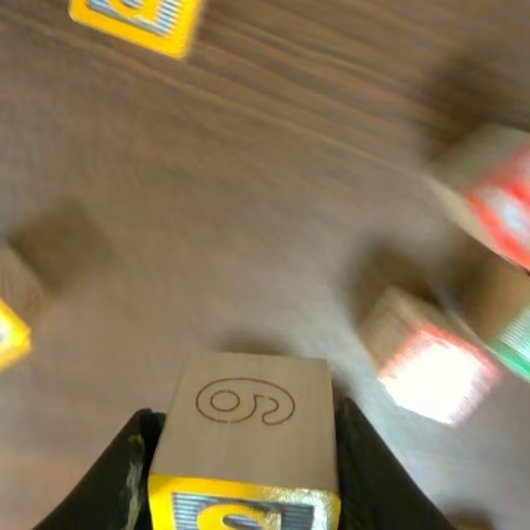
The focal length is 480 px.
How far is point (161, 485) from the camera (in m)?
0.074
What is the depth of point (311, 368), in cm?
9.2
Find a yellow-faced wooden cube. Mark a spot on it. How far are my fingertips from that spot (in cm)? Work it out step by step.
Where the fingertips would meet: pixel (228, 435), depth ≈ 9.5 cm
Yellow-faced wooden cube: pixel (243, 468), depth ≈ 7.3 cm
Forward = object depth − fingertip depth = 7.3 − 9.5 = -2.2 cm
Right of the fingertips ≈ 0.3 cm
Down from the fingertips ≈ -0.3 cm
Distance = √(forward² + right² + down²) = √((-2.2)² + 0.3² + (-0.3)²) = 2.2 cm
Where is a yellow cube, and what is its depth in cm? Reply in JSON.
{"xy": [155, 22], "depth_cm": 12.1}
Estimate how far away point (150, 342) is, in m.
0.197
